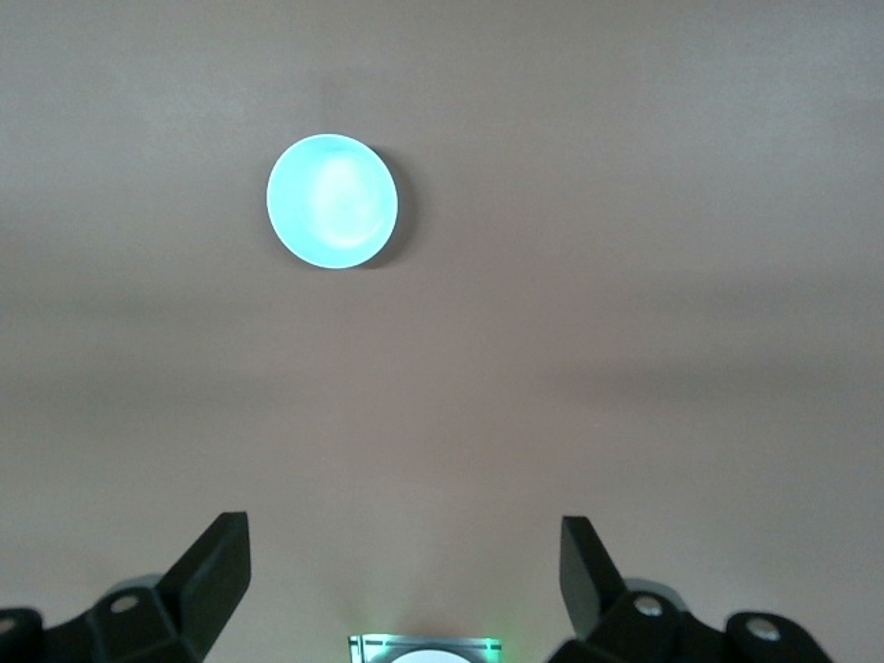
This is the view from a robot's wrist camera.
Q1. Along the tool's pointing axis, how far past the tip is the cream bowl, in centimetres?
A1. not found

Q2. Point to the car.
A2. car not found

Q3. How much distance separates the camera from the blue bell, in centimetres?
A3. not found

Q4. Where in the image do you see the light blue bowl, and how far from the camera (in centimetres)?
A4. [332, 202], 52.6 cm

